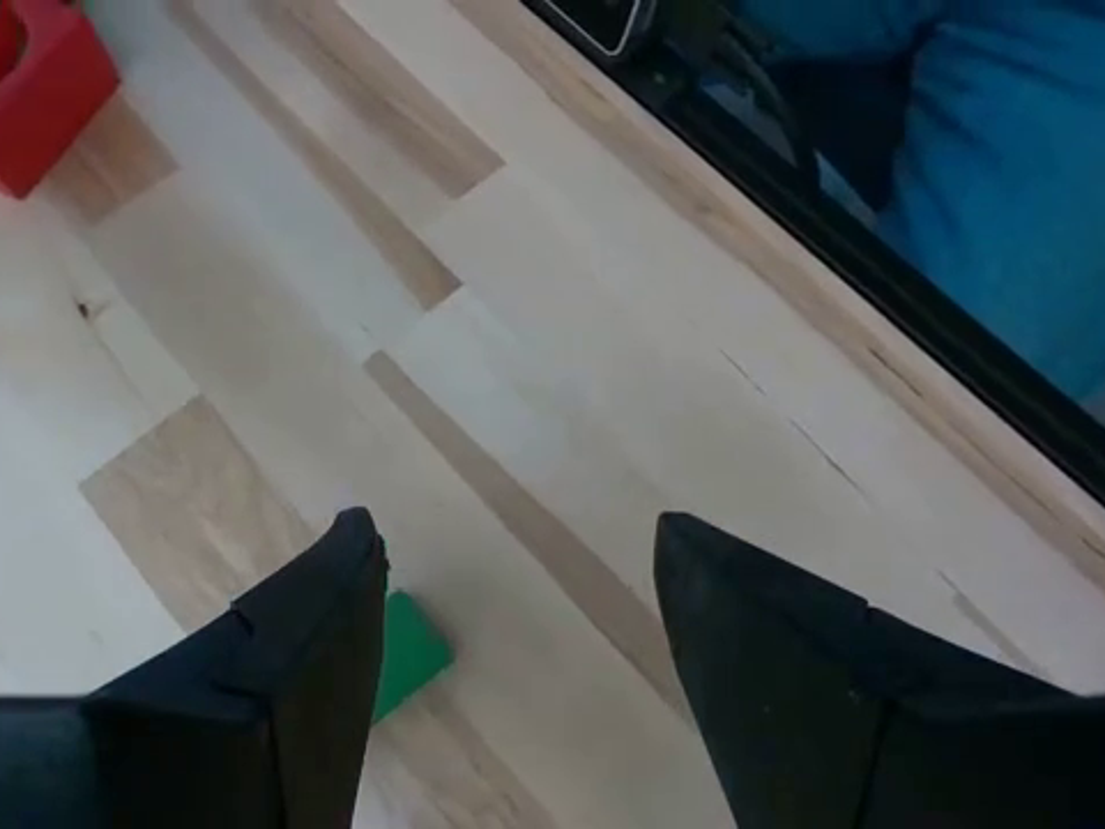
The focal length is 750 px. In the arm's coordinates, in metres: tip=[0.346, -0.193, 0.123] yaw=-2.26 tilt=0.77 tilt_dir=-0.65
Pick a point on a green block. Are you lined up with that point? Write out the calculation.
Green block: at (415, 648)
Spot straight below the gripper: (505, 648)
Gap right in the image ≈ -0.024 m
Gap up in the image ≈ -0.002 m
Image right, in the arm's axes = (cos(yaw), sin(yaw)) = (cos(-2.26), sin(-2.26)) = (-0.636, -0.772)
Image up, in the arm's axes = (-sin(yaw), cos(yaw)) = (0.772, -0.636)
Move = gap right * image right + gap up * image up = -0.024 * (-0.636, -0.772) + (-0.002) * (0.772, -0.636) = (0.014, 0.020) m
Goal = tip + move = (0.346, -0.193) + (0.014, 0.020) = (0.360, -0.173) m
Distance to move = sqrt(0.014^2 + 0.020^2) = 0.024 m
Lined up (within 0.02 m)? 0.024 >= 0.02, so no
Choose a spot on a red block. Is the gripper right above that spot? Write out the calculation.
Red block: at (1, 130)
Spot straight below the gripper: (505, 648)
Gap right in the image ≈ -0.157 m
Gap up in the image ≈ 0.156 m
Image right, in the arm's axes = (cos(yaw), sin(yaw)) = (cos(-2.26), sin(-2.26)) = (-0.636, -0.772)
Image up, in the arm's axes = (-sin(yaw), cos(yaw)) = (0.772, -0.636)
Move = gap right * image right + gap up * image up = -0.157 * (-0.636, -0.772) + 0.156 * (0.772, -0.636) = (0.220, 0.022) m
Goal = tip + move = (0.346, -0.193) + (0.220, 0.022) = (0.566, -0.171) m
Distance to move = sqrt(0.220^2 + 0.022^2) = 0.221 m
Lined up (within 0.02 m)? 0.221 >= 0.02, so no
